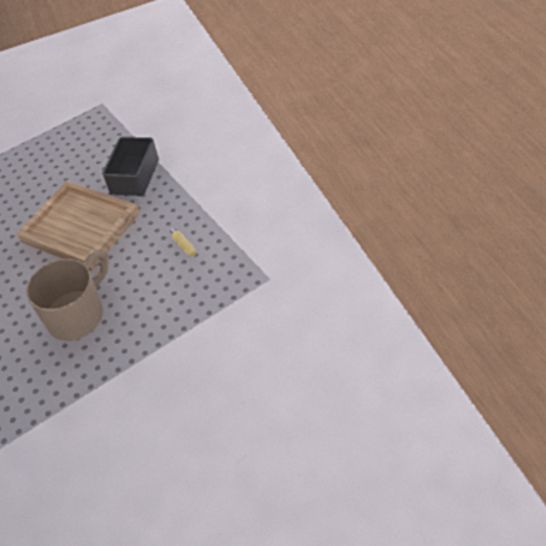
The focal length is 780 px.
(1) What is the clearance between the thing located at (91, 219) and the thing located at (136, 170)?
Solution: Approx. 1.4 centimetres.
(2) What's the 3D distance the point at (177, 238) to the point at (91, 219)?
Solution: Approx. 12.7 centimetres.
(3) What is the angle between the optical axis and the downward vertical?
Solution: Approx. 40°.
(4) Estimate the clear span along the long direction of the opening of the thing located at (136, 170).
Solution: Approx. 7.1 centimetres.
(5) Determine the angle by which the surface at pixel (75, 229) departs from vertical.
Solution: Approx. 90°.
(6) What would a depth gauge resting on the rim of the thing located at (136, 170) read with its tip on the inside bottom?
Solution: Approx. 3.3 centimetres.
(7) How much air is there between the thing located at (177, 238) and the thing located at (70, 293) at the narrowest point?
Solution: Approx. 8.7 centimetres.
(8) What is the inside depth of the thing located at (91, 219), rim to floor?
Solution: Approx. 0.9 centimetres.
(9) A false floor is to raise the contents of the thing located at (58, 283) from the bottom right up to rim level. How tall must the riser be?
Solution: Approx. 5.6 centimetres.
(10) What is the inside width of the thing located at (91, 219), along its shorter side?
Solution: Approx. 8.8 centimetres.
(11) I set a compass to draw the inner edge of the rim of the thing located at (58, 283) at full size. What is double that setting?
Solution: Approx. 6.9 centimetres.
